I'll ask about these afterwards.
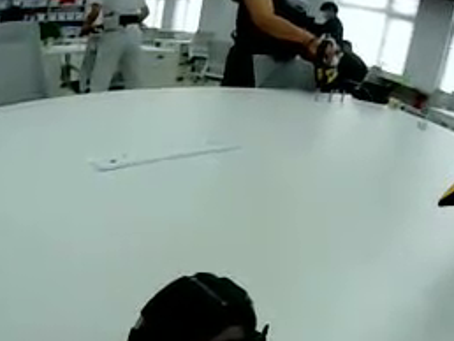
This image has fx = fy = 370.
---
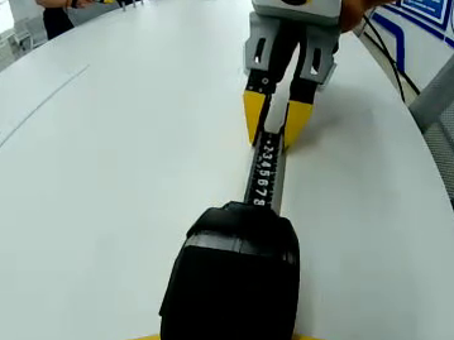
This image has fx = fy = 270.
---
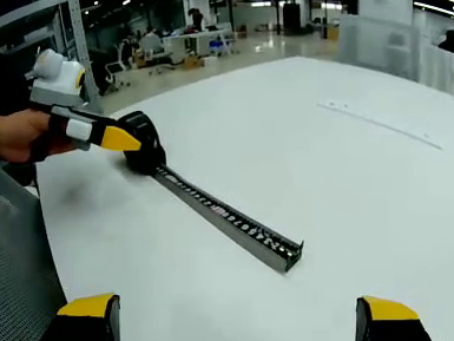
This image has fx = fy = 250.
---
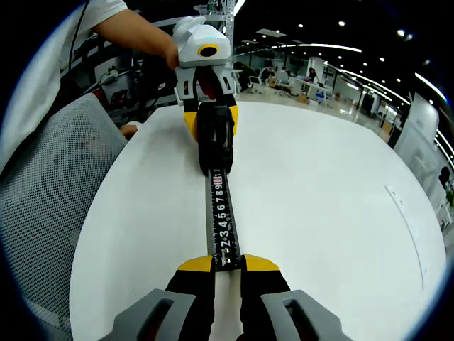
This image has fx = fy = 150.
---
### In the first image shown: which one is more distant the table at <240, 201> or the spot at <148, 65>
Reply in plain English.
That's the spot at <148, 65>.

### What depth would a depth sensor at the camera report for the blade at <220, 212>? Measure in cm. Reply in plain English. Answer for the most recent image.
That's 15.0 cm.

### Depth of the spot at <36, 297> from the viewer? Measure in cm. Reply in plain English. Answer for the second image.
Its depth is about 14.5 cm.

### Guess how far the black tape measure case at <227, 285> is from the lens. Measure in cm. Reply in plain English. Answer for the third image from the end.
Depth: 7.1 cm.

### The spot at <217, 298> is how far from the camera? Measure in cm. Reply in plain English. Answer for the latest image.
9.5 cm, roughly.

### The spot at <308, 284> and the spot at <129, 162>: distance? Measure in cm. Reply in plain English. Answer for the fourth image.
I'd say 31.4 cm.

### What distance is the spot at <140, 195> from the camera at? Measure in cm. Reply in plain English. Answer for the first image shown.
It's about 50.2 cm away.

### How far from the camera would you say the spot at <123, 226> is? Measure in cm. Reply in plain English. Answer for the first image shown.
The depth is 42.7 cm.

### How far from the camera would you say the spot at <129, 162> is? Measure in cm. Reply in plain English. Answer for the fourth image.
It's about 22.9 cm away.

